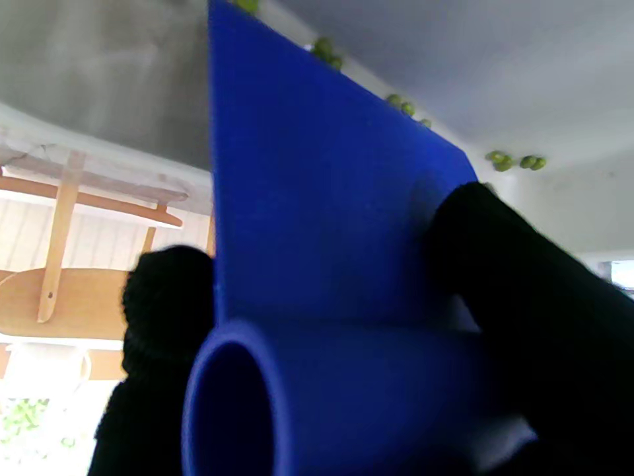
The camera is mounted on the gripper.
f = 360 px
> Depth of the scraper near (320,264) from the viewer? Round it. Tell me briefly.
From the lens, the scraper near (320,264) is about 0.07 metres away.
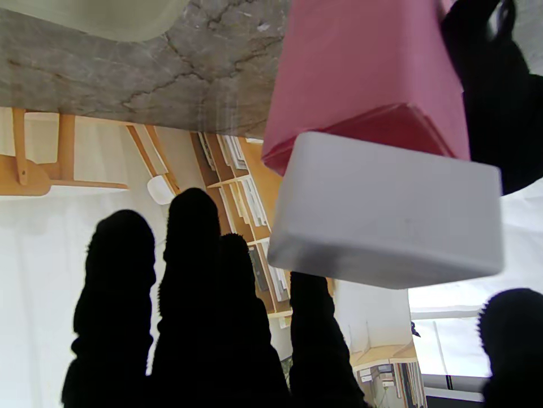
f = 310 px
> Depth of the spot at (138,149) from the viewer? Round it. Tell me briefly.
From the lens, the spot at (138,149) is about 0.47 metres away.
